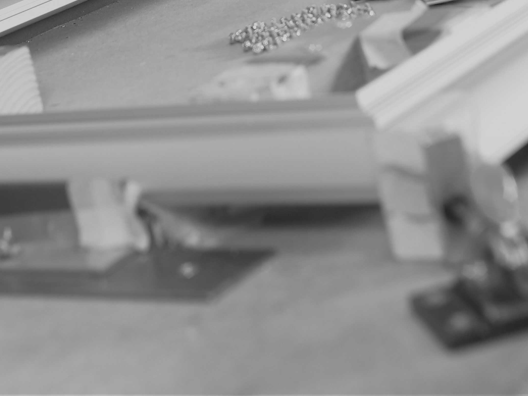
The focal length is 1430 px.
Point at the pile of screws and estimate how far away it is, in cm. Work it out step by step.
Pixel: (293, 26)
Edge pixels: (229, 42), (369, 5)
Apparent size = √((369 - 229)² + (42 - 5)²) = 145 px
True size ≈ 14.0 cm
Depth = focal length × true size / apparent size = 1430 × 14.0 / 145 = 138.1 cm
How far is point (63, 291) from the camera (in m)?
1.06
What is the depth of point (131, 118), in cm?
108.5
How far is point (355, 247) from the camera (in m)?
1.04
